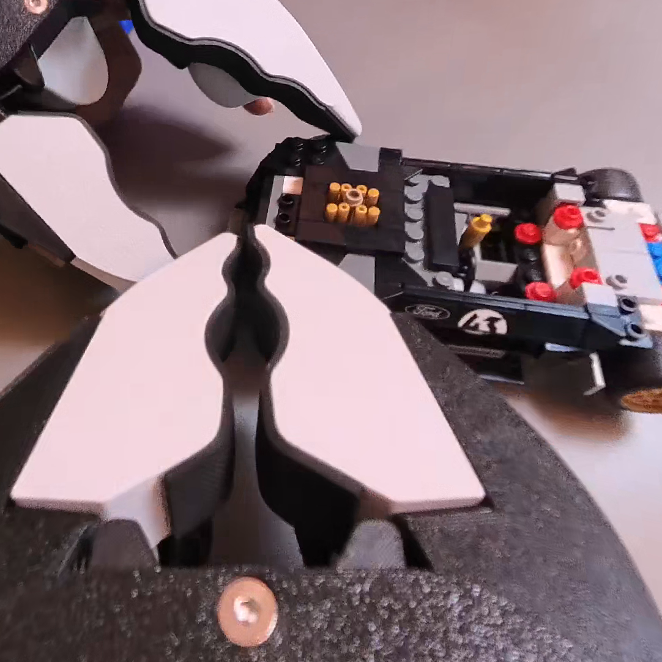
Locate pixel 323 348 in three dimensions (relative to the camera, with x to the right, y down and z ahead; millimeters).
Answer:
(-2, 2, 90)

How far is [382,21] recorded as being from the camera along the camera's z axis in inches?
9.51

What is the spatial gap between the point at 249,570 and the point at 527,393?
0.14 metres

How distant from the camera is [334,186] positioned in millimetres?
152

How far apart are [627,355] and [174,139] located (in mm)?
183

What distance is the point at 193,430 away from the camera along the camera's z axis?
73mm

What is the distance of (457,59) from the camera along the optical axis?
0.765 feet

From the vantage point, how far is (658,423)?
0.17 m

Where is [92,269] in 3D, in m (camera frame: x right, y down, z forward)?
(-0.072, -0.018, 0.135)

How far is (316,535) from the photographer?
0.258 feet

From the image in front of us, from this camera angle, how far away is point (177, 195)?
193 millimetres

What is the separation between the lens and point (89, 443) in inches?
2.70

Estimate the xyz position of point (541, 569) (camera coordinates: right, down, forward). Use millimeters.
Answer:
(23, 26, 66)

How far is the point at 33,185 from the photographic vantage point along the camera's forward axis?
0.12 meters
